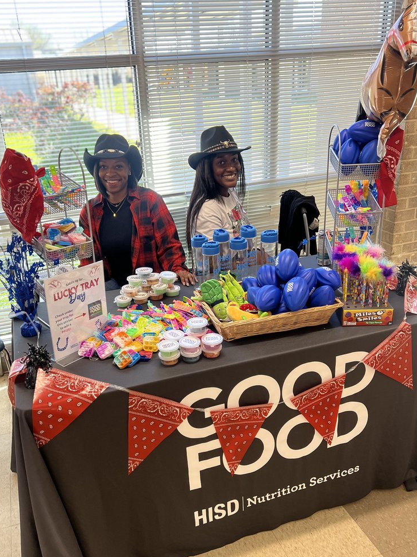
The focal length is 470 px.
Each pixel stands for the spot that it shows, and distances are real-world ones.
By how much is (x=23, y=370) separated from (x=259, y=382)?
78cm

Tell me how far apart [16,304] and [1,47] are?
1683 millimetres

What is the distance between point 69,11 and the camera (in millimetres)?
2788

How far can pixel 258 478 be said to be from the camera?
174 cm

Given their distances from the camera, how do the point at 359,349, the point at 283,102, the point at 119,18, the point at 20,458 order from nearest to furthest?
the point at 20,458, the point at 359,349, the point at 119,18, the point at 283,102

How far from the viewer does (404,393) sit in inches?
72.3

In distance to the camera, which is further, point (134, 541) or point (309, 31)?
point (309, 31)

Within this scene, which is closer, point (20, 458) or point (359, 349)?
point (20, 458)

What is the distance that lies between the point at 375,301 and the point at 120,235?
1501 millimetres

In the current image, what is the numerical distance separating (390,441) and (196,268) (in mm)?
1074

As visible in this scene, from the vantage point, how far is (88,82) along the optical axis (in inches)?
116

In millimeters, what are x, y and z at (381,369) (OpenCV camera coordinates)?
(636, 335, 1751)

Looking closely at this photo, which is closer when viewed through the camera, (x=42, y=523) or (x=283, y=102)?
(x=42, y=523)

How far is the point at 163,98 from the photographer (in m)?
3.15

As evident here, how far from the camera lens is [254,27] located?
3240 millimetres

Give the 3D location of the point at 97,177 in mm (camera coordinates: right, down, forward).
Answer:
(-629, -568, 2671)

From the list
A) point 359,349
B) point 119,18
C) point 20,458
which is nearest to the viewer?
point 20,458

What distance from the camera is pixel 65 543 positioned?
1438 millimetres

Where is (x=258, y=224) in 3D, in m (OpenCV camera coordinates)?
(0.38, -0.42, 3.68)

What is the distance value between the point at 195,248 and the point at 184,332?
51 cm

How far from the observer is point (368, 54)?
3.63 metres

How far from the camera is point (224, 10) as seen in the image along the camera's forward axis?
10.3ft

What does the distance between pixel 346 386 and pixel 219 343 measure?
53 cm
